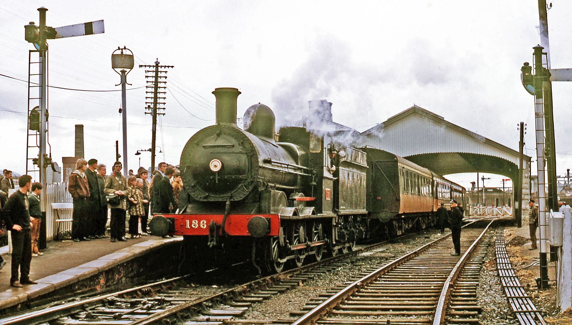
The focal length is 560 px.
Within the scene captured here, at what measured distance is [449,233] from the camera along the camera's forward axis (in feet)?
80.5

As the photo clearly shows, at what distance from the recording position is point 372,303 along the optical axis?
719cm

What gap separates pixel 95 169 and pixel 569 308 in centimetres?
927

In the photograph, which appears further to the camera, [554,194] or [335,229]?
[335,229]

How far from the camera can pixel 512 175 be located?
44.4 m

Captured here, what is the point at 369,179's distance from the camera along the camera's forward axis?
1836 centimetres

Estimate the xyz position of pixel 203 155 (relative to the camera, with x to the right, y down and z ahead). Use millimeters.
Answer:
(-1413, -125, 9570)

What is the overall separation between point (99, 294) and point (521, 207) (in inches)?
1153

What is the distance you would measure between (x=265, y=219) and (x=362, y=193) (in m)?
6.83

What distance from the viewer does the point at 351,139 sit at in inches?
547

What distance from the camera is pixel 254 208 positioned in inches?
369

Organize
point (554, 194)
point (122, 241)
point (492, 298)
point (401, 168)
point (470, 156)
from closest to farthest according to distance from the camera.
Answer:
point (492, 298), point (554, 194), point (122, 241), point (401, 168), point (470, 156)

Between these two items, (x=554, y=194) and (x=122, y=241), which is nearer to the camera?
(x=554, y=194)

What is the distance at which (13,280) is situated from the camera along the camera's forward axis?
7219 mm

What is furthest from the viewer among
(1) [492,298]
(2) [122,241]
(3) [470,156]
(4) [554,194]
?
(3) [470,156]

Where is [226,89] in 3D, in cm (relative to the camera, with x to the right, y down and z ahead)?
(-105, -129, 980)

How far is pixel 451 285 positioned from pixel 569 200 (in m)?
68.1

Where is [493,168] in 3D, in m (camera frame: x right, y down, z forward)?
(16.43, 0.51, 43.91)

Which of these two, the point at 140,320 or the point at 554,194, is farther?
the point at 554,194

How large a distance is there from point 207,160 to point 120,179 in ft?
10.4

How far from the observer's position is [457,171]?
161ft

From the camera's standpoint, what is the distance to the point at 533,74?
921 cm

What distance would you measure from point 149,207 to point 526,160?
2428 cm
